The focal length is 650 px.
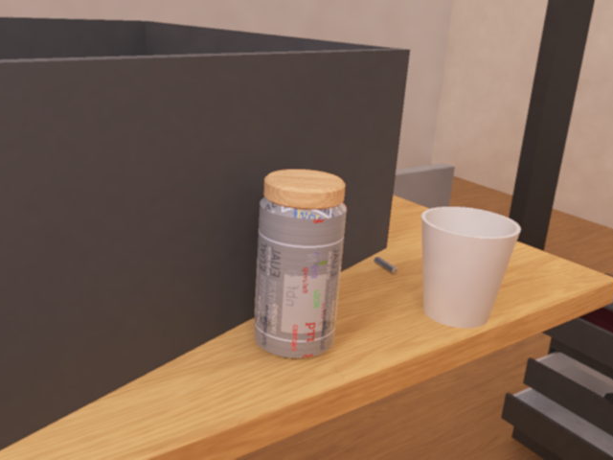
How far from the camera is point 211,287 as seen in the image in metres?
0.501

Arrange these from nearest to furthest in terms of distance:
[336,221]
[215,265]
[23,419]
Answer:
[23,419]
[336,221]
[215,265]

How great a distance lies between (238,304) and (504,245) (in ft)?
0.736

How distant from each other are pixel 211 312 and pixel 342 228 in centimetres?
12.5

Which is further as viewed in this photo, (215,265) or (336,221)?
(215,265)

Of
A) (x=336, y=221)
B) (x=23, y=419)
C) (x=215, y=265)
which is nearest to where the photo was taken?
(x=23, y=419)

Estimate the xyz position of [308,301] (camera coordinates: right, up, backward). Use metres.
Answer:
(0.002, -0.052, -0.476)

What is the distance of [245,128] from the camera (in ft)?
1.602

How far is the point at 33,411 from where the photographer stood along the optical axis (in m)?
0.392

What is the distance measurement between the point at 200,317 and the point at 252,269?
6.4cm

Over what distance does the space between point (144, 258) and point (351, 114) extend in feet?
0.862

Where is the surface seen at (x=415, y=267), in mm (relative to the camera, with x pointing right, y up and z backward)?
(116, -40, -694)

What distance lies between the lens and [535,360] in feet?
5.787

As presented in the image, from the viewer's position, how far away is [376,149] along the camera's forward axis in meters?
0.666

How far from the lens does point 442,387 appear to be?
6.872 ft

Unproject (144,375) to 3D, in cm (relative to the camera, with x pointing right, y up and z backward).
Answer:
(-11.6, -10.3, -46.4)

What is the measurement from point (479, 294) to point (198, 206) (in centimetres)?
25.1

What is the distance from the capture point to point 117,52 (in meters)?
0.844

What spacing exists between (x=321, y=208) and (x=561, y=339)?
4.572 ft

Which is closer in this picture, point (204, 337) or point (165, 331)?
point (165, 331)

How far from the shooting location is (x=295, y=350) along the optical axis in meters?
0.488

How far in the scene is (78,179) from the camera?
1.236ft
